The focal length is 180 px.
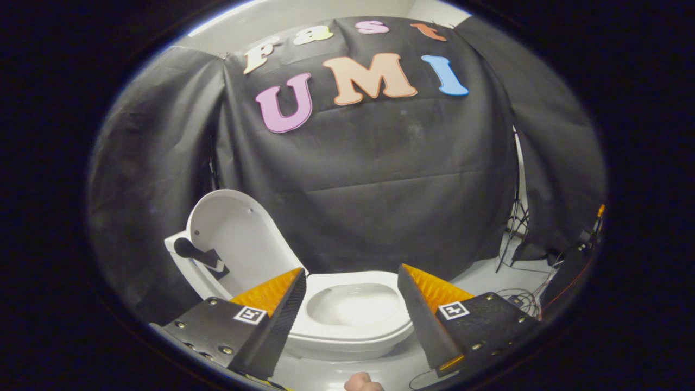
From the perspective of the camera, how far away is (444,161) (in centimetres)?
64.7

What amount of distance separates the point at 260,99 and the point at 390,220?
0.946 metres

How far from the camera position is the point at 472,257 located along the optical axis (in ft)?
2.482

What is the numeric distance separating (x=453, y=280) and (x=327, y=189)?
0.932 metres

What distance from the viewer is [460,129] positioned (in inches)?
23.68

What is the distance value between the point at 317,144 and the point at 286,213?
39.9 centimetres

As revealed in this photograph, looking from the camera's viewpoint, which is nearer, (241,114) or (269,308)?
(269,308)

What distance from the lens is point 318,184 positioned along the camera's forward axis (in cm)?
75.5

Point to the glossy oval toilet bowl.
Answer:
(353, 309)

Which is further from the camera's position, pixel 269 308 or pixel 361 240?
pixel 361 240

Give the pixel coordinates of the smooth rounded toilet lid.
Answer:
[239,239]

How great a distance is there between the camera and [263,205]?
824mm

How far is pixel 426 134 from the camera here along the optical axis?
64.0cm

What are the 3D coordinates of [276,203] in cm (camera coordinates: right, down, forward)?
(-36.4, 0.4, 80.9)

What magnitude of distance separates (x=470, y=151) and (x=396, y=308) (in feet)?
2.391

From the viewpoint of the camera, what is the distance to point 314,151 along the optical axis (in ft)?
2.387

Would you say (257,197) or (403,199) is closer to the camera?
(403,199)

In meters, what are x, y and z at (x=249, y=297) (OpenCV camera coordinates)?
(-0.068, 0.072, 0.087)

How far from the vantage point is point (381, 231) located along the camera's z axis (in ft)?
2.488
